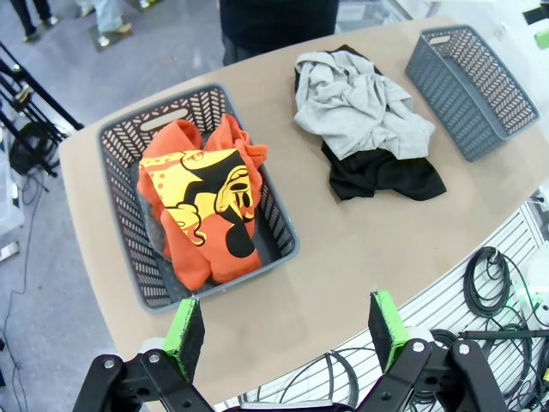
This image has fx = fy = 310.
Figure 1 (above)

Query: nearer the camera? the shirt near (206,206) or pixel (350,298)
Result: shirt near (206,206)
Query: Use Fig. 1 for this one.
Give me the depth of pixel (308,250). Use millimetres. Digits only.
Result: 524
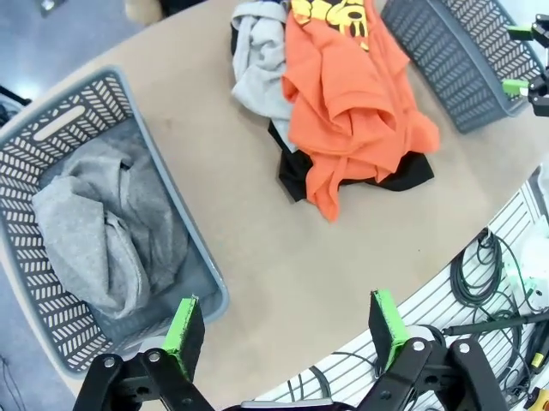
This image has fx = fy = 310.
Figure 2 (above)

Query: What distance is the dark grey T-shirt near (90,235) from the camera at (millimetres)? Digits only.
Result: 309
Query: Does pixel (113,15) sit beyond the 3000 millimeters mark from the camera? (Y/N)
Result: N.
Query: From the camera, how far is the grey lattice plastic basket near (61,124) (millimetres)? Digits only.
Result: 346
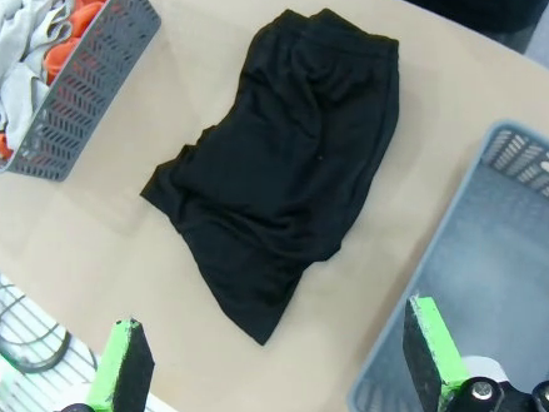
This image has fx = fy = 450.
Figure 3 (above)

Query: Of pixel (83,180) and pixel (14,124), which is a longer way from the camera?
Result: pixel (83,180)
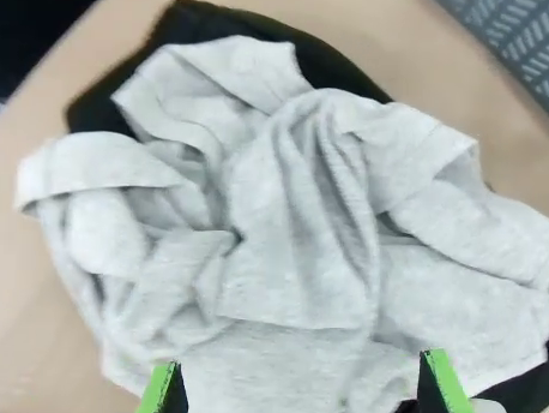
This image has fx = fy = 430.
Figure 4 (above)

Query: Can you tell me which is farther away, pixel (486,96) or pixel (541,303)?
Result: pixel (486,96)
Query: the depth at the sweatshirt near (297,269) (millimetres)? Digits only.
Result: 196
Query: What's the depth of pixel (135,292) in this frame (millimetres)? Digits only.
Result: 193
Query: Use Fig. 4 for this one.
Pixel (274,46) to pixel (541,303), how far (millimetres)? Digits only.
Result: 192
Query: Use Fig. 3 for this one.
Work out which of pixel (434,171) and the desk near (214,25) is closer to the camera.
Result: pixel (434,171)
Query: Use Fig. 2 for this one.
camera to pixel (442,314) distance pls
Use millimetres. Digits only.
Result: 585
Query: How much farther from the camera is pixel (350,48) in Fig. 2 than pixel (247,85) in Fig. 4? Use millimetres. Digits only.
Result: 120
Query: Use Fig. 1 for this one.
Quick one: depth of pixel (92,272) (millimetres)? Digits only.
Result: 484
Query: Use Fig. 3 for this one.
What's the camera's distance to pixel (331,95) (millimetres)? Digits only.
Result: 507
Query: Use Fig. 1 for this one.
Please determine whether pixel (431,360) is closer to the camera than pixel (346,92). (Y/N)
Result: Y.
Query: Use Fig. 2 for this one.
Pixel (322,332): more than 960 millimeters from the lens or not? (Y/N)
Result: N.
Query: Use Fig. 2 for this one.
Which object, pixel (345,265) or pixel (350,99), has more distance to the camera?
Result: pixel (345,265)
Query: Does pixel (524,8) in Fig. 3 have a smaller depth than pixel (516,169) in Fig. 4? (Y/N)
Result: N.
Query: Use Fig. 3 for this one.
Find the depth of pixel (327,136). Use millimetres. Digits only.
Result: 515
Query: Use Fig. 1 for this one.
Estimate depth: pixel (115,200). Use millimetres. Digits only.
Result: 407
